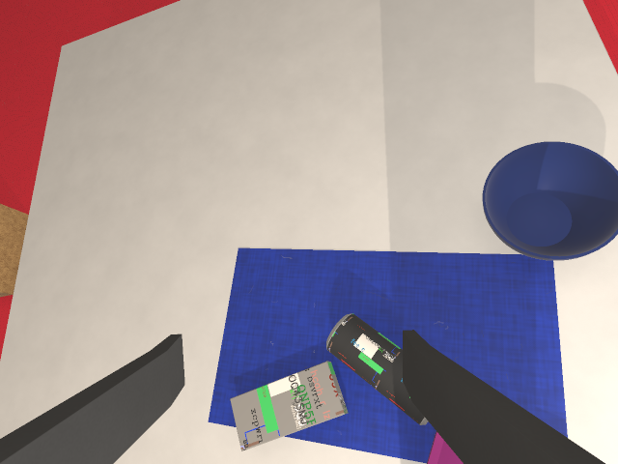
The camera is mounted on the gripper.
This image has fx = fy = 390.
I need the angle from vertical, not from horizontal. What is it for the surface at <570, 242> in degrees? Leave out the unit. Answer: 35
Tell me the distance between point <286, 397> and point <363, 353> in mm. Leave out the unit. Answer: 117
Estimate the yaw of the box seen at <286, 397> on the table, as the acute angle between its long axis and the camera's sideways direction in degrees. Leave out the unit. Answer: 19
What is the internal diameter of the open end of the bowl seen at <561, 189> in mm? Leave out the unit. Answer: 127
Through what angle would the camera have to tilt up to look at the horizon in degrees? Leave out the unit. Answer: 64
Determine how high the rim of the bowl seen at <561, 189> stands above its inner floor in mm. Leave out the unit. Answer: 64
